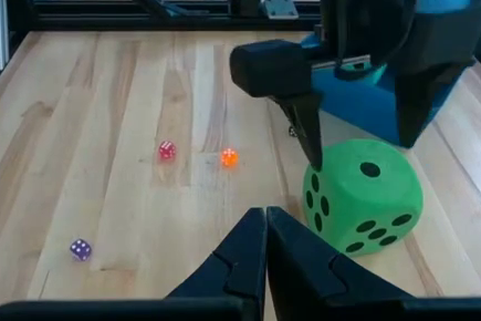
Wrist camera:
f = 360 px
Q: Width of the green die seen at (364, 202) please.
[a] 17 cm
[b] 6 cm
[c] 10 cm
A: c
Q: Depth of the green die seen at (364, 202) from the viewer?
[a] 19 cm
[b] 58 cm
[c] 28 cm
[d] 40 cm
A: c
